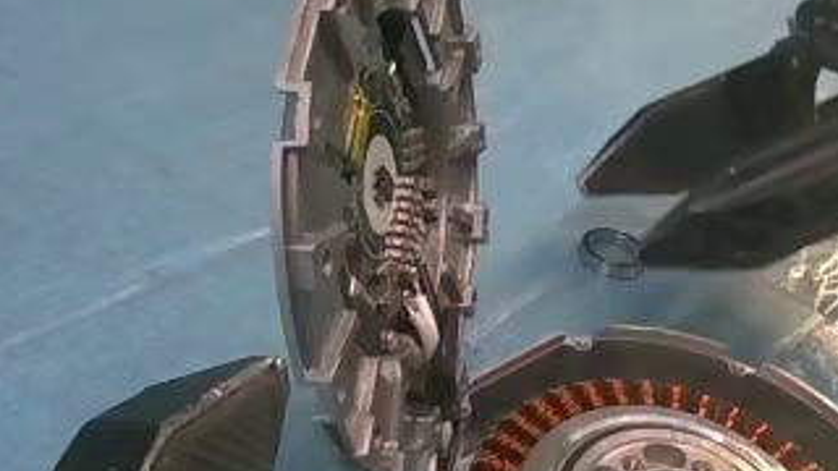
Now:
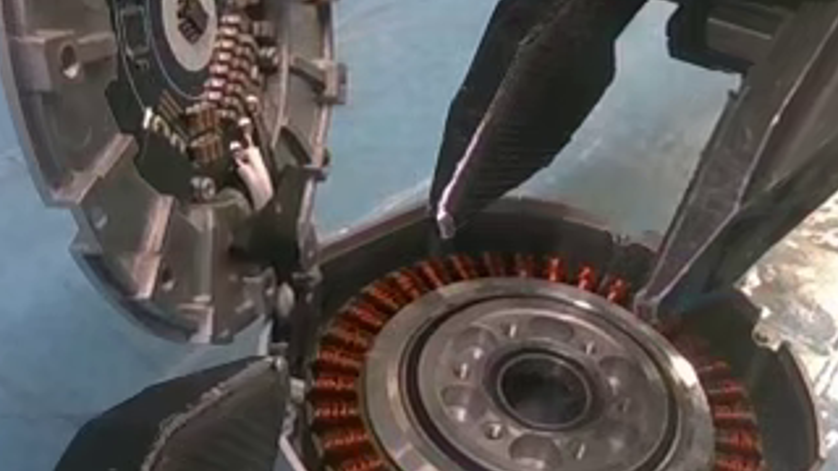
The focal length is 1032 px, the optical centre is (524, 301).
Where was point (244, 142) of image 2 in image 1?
[414, 290]
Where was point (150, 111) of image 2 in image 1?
[354, 279]
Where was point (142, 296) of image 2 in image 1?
[360, 454]
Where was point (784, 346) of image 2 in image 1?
out of view
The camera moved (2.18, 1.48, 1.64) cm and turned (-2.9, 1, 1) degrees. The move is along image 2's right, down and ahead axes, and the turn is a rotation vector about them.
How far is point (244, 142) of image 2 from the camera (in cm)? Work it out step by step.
In image 1: (414, 290)
Lens distortion: small
With the camera's turn undone = (414, 290) rotated by (2.9, -1, -1) degrees = (395, 240)
Disparity in x = 395 - 244 = 151 px
Pixels from centre = 395 - 524 = -129 px
Depth = (focal length * move right - pixels from centre * move ahead) / disparity = (1032 * 2.18 - (-129) * 1.64) / 151 = (2249.76 - (-211.56)) / 151 = 2461.32 / 151 = 16.3 cm
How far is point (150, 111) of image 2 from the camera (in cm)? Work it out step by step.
In image 1: (354, 279)
Lens distortion: small
With the camera's turn undone = (354, 279) rotated by (2.9, -1, -1) degrees = (334, 230)
Disparity in x = 334 - 150 = 184 px
Pixels from centre = 334 - 524 = -190 px
Depth = (focal length * move right - pixels from centre * move ahead) / disparity = (1032 * 2.18 - (-190) * 1.64) / 184 = (2249.76 - (-311.6)) / 184 = 2561.36 / 184 = 13.9 cm
